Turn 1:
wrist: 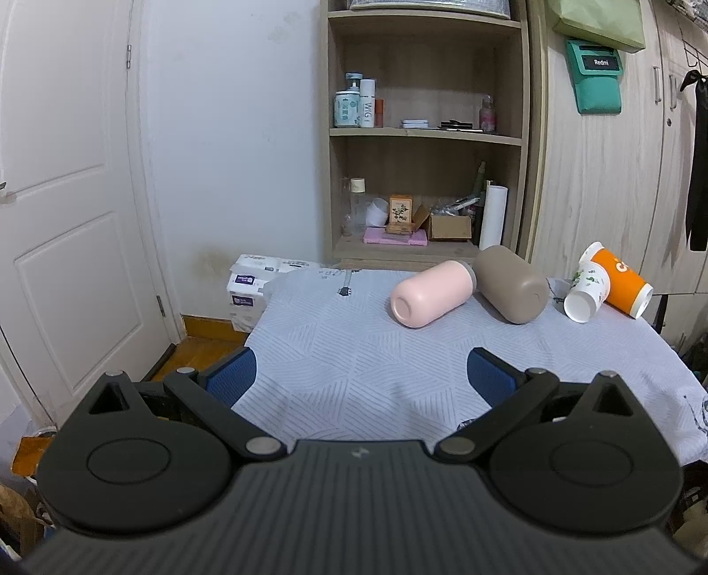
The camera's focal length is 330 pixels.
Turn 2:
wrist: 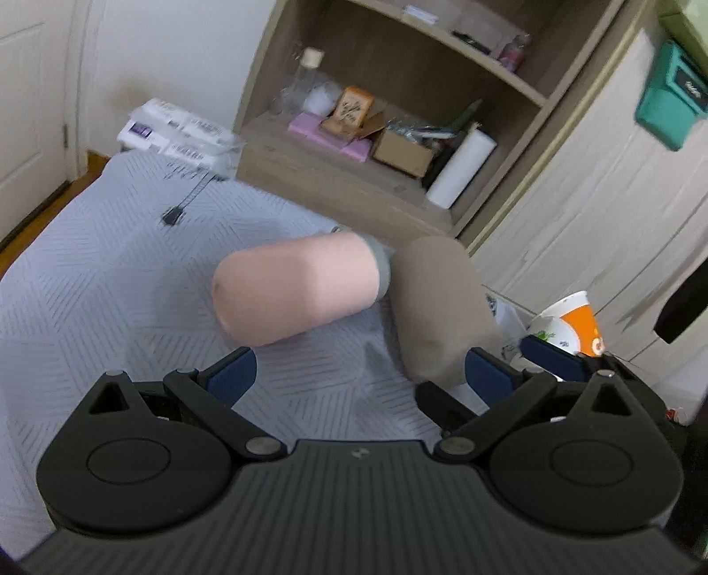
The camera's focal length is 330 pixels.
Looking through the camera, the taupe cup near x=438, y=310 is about 22.1 centimeters away.
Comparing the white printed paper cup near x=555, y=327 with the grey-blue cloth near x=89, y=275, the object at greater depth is the white printed paper cup.
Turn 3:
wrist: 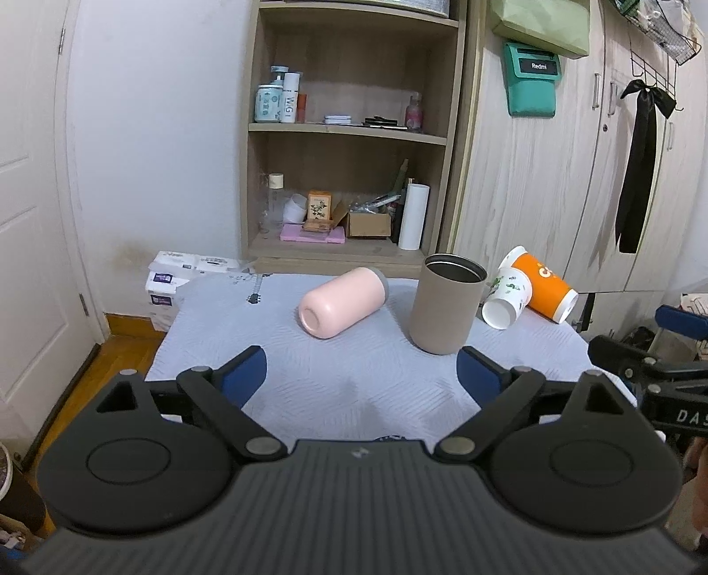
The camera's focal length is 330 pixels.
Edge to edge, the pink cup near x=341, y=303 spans 6.0 centimeters.
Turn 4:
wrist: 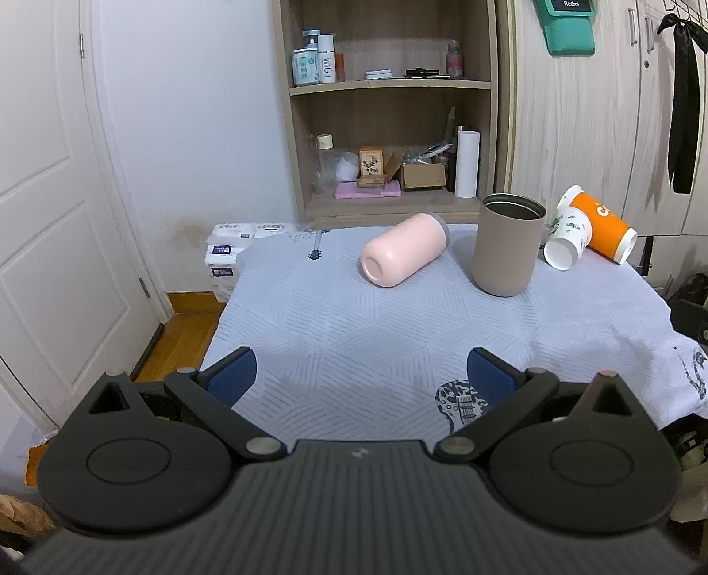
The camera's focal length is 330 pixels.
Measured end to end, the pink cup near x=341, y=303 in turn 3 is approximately 12.2 centimeters.
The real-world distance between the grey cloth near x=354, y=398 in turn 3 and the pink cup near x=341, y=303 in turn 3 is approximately 11.5 centimeters.
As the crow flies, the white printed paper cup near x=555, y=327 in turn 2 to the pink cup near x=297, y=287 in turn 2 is 25.2 centimeters.
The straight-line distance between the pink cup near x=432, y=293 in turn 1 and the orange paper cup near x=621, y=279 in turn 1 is 32.6 centimeters.
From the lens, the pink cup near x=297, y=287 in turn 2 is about 19.3 centimeters away.
